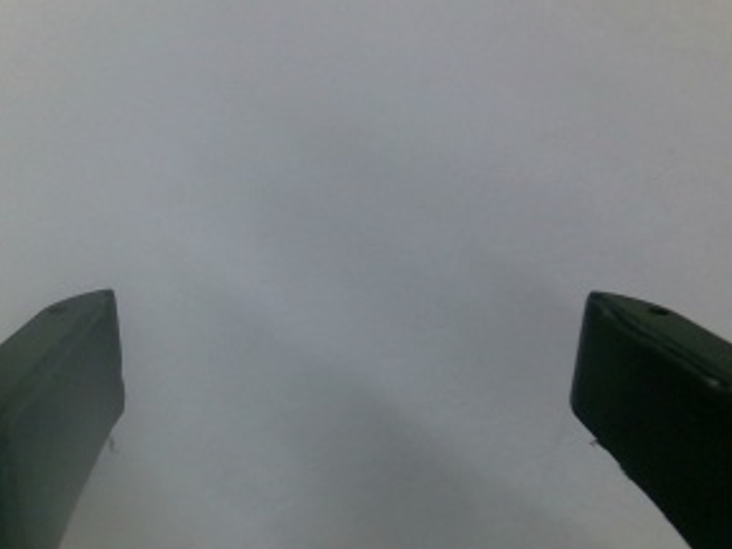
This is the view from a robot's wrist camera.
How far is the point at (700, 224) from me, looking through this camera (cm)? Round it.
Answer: 20
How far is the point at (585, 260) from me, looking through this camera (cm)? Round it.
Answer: 18
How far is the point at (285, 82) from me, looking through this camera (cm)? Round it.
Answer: 19
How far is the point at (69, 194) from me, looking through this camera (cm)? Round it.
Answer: 16
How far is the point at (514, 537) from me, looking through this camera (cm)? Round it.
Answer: 14
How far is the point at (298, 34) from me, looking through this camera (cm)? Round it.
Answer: 20
